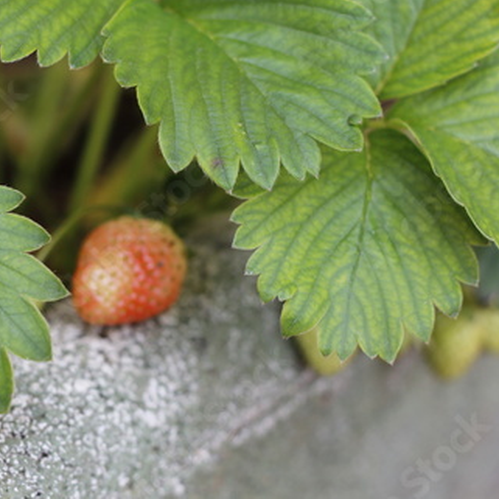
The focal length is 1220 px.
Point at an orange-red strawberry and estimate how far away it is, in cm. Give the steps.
Location: (128, 271)
Endpoints: (76, 310), (176, 237)
Span in pixels = sqrt((176 - 76)**2 + (310 - 237)**2) = 124 px
Actual span ~ 2.7 cm
Distance = focal length * actual span / span in pixels = 1220 * 2.7 / 124 = 26.6 cm
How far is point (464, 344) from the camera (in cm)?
34.8
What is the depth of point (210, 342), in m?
0.291
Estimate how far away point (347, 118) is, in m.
0.245
